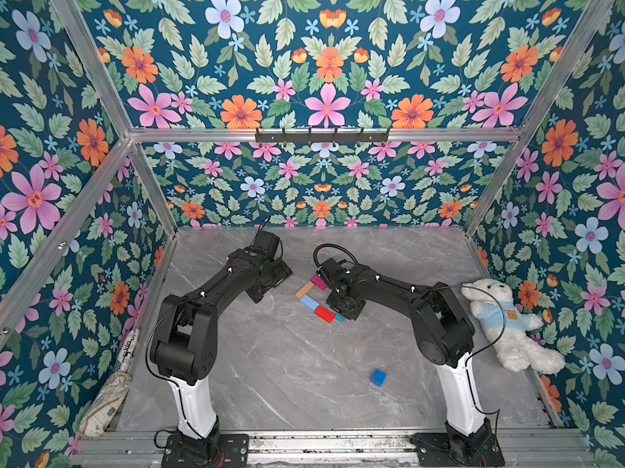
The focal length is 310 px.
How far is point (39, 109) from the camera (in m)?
0.67
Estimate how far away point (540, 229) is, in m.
0.91
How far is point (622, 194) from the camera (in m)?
0.67
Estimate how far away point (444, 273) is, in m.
1.10
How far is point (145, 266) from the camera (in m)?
1.10
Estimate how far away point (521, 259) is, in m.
0.99
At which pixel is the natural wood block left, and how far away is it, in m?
(309, 286), 1.048 m
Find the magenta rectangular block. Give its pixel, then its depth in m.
(316, 279), 1.062 m
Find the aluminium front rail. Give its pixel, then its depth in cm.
(553, 449), 76.4 cm
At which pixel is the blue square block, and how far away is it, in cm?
(378, 378), 85.9 cm
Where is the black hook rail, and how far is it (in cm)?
(335, 137), 93.9 cm
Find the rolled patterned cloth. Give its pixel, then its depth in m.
(101, 414), 0.779 m
